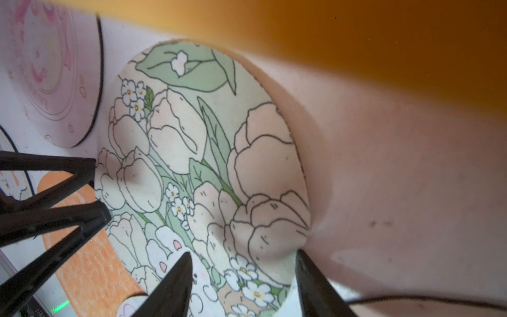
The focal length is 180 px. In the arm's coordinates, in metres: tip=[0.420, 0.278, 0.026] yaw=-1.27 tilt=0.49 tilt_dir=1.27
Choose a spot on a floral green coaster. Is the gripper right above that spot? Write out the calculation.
Floral green coaster: pixel (208, 153)
Where the gripper would land: (255, 247)
Offset right in the image ≈ -0.029 m
Offset up in the image ≈ 0.051 m
Image right, in the arm's axes = (cos(yaw), sin(yaw)) = (cos(-1.27), sin(-1.27)) = (0.296, -0.955)
Image up, in the arm's axes = (-sin(yaw), cos(yaw)) = (0.955, 0.296)
Move = offset right * image right + offset up * image up = -0.029 * (0.296, -0.955) + 0.051 * (0.955, 0.296) = (0.040, 0.043) m
Goal = tip + move = (0.420, 0.278) + (0.040, 0.043) = (0.460, 0.321) m
Length of the move = sqrt(0.040^2 + 0.043^2) = 0.059 m
Lined up (within 0.02 m)? 0.059 >= 0.02, so no
